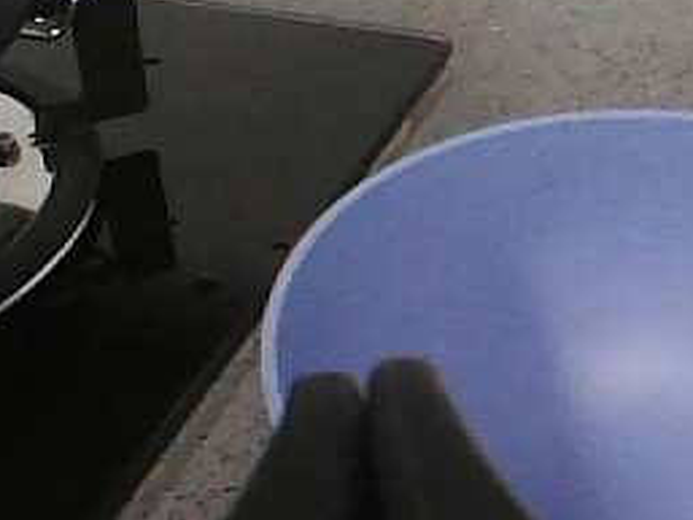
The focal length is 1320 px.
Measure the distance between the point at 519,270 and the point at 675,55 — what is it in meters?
0.20

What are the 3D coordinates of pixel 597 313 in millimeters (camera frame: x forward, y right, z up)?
(310, 58, -12)

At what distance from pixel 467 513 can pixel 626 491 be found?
0.22 meters

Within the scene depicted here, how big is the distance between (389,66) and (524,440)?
0.20 m

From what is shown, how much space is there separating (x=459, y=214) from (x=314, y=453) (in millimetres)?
198

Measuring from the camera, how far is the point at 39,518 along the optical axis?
0.31 metres

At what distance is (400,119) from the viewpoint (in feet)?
1.45

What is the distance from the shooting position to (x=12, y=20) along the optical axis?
1.158 ft

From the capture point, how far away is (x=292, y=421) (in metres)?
0.10

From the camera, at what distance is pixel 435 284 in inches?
11.39

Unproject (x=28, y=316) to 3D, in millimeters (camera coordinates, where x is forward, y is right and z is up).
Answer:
(363, -86, -15)

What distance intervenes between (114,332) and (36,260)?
3.6 centimetres

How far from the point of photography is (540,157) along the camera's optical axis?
29.6 centimetres

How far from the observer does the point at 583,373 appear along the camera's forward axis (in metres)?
0.31

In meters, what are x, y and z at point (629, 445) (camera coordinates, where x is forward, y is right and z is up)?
(0.304, 0.064, -0.041)

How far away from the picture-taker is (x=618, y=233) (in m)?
0.30

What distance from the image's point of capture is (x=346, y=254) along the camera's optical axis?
0.27m
